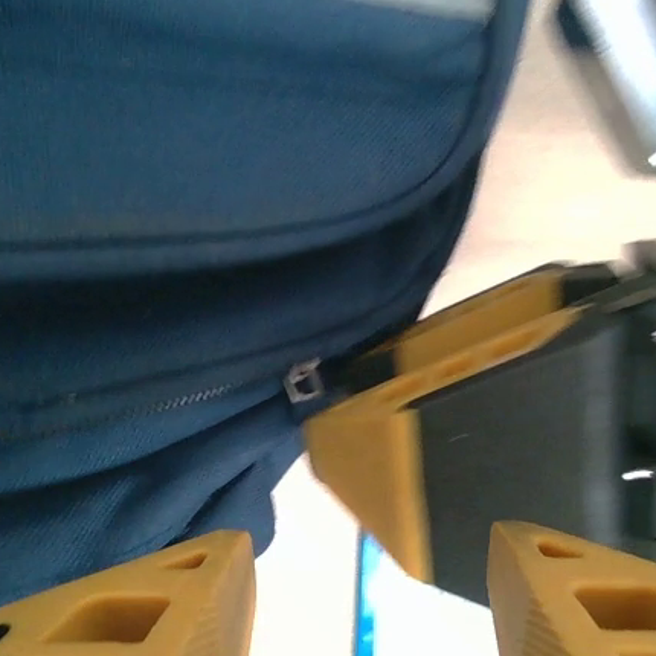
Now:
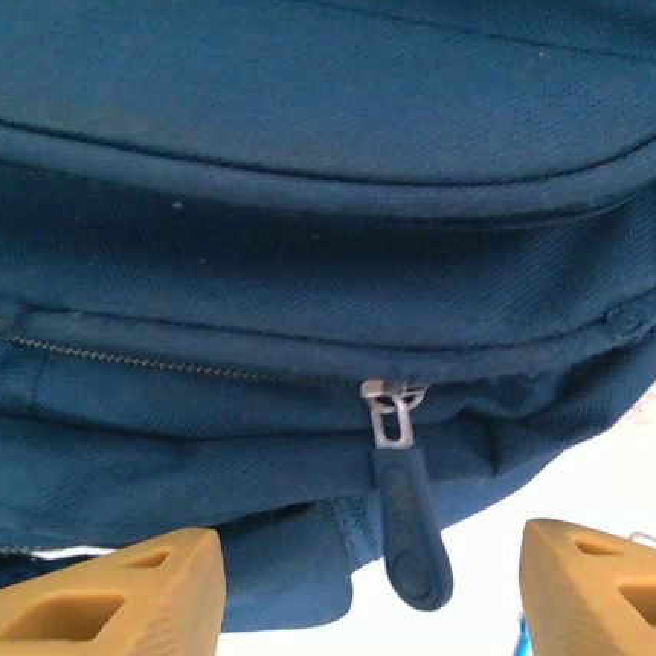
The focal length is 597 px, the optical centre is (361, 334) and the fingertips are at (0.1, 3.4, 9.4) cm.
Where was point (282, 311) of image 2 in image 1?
[244, 334]
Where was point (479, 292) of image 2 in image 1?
[354, 278]
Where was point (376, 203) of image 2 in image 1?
[316, 242]
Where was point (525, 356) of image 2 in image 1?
[389, 310]
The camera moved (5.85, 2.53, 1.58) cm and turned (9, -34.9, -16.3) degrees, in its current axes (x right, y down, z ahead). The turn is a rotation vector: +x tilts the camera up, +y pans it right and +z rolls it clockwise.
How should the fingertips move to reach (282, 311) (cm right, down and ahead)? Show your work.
In image 1: (244, 334)
Lens distortion: small
Without the rotation = (244, 334) rotated by (-9, 34.9, 16.3) degrees = (611, 454)
Parallax in x = 611 - 282 = 329 px
Pixels from centre = 611 - 361 = 250 px
Depth = (focal length * move right - pixels from centre * move ahead) / parallax = (597 * 5.85 - 250 * 1.58) / 329 = (3492.45 - 395) / 329 = 3097.45 / 329 = 9.4 cm
Right of the camera = (x - centre x) * depth / focal length = (282 - 361) * 9.4 / 597 = -1.2 cm
Down from the camera = (y - centre y) * depth / focal length = (311 - 334) * 9.4 / 597 = -0.4 cm
From the fingertips = (right, down, depth) - fingertips = (-1.2, -0.4, 9.4) - (0.1, 3.4, 9.4) = (-1.3, -3.8, 0.0) cm
Between the fingers? no
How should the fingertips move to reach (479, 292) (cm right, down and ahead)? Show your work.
In image 1: (354, 278)
Lens distortion: small
Without the rotation = (354, 278) rotated by (-9, 34.9, 16.3) degrees = (768, 433)
Parallax in x = 768 - 479 = 289 px
Pixels from centre = 768 - 361 = 407 px
Depth = (focal length * move right - pixels from centre * move ahead) / parallax = (597 * 5.85 - 407 * 1.58) / 289 = (3492.45 - 643.06) / 289 = 2849.39 / 289 = 9.9 cm
Right of the camera = (x - centre x) * depth / focal length = (479 - 361) * 9.9 / 597 = 2.0 cm
Down from the camera = (y - centre y) * depth / focal length = (292 - 334) * 9.9 / 597 = -0.7 cm
From the fingertips = (right, down, depth) - fingertips = (2.0, -0.7, 9.9) - (0.1, 3.4, 9.4) = (1.9, -4.1, 0.5) cm
Between the fingers? no
